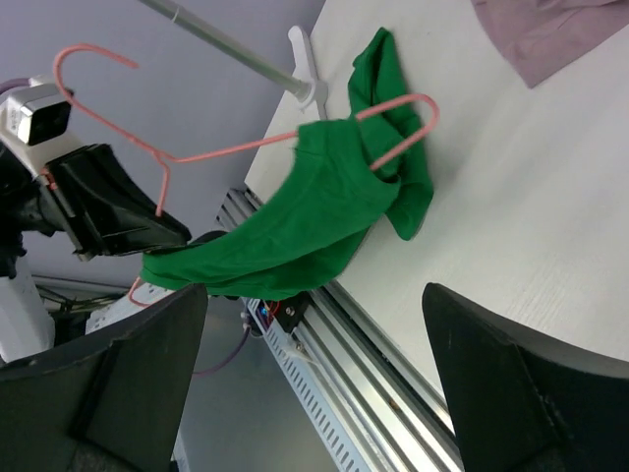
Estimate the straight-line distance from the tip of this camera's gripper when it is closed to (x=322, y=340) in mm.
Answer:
399

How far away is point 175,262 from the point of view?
0.380m

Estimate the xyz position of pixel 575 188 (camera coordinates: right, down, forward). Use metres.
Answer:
(0.221, -0.045, 0.327)

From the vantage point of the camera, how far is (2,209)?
38.0cm

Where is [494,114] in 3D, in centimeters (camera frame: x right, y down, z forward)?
(18.5, -13.2, 40.1)

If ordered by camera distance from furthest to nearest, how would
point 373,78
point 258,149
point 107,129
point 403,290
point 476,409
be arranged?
point 258,149 > point 107,129 > point 373,78 > point 403,290 > point 476,409

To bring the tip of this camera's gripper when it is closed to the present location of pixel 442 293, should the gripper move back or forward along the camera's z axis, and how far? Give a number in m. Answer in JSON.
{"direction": "back", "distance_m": 0.021}

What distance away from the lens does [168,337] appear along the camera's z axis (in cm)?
11.2

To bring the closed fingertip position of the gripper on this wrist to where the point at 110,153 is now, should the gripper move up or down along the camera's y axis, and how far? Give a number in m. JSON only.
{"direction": "up", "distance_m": 0.103}

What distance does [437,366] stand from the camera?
13.2 centimetres

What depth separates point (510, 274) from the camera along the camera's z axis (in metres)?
0.353

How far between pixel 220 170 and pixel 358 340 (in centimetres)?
51.9

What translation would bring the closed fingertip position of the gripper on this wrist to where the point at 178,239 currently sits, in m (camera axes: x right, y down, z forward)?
(-0.132, -0.020, 0.217)

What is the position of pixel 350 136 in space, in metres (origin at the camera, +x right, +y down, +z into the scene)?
(0.025, -0.082, 0.304)

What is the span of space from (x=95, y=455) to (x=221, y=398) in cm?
68.3

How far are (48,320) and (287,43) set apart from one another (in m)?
0.645

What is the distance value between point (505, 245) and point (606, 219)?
0.082m

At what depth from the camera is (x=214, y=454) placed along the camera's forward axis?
0.677 m

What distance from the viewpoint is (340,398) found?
1.572 feet

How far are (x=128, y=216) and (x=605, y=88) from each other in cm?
43.7

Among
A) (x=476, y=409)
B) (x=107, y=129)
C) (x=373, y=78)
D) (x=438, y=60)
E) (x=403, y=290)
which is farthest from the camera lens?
(x=107, y=129)

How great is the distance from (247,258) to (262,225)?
39 millimetres

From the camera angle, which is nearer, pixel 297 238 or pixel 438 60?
pixel 297 238

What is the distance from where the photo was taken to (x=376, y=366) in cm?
45.1

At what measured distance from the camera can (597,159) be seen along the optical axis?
0.319m

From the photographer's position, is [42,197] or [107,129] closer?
[42,197]

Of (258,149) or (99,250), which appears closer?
(99,250)
